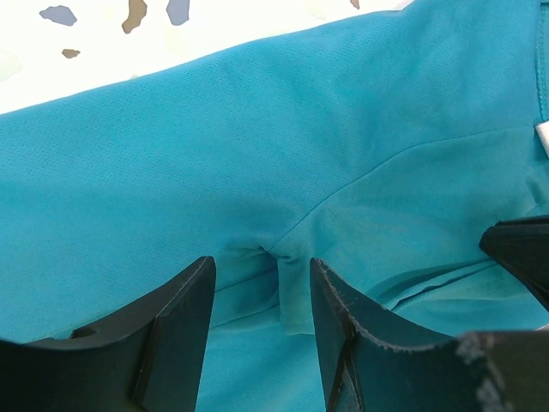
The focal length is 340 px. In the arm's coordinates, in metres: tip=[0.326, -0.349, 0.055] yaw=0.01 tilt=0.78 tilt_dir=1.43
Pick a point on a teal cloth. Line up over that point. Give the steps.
Teal cloth: at (363, 143)
Going straight down, the gripper lands at: (256, 253)
Gap right in the image ≈ 0.060 m
Gap up in the image ≈ 0.058 m
Image right, in the arm's axes = (cos(yaw), sin(yaw)) = (cos(0.01), sin(0.01)) = (1.000, 0.010)
Image up, in the arm's axes = (-sin(yaw), cos(yaw)) = (-0.010, 1.000)
Move = gap right × image right + gap up × image up = 0.060 × (1.000, 0.010) + 0.058 × (-0.010, 1.000) = (0.059, 0.059) m
New position = tip + move = (0.326, -0.349) + (0.059, 0.059) = (0.385, -0.290) m
Length of the move = √(0.059² + 0.059²) = 0.083 m
Already lined up (within 0.02 m)? 0.083 ≥ 0.02, so no
